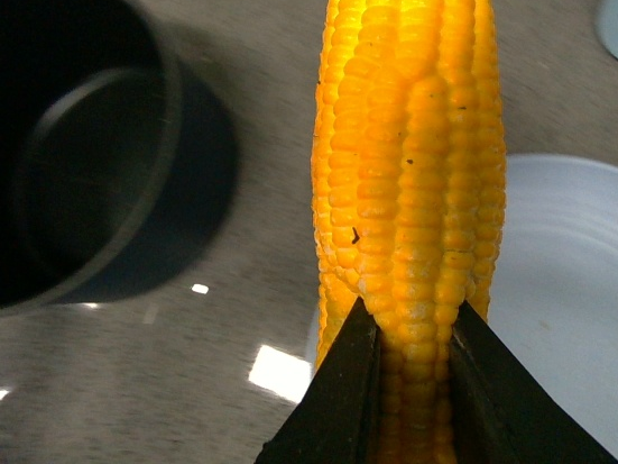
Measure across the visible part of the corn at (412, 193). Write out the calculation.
True size ≈ 4.0 cm
Opposite edges: (314, 193), (503, 193)
Size in the image = 503 - 314 = 189 px
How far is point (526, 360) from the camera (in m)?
0.24
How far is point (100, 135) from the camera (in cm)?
29.8
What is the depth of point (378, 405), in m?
0.08
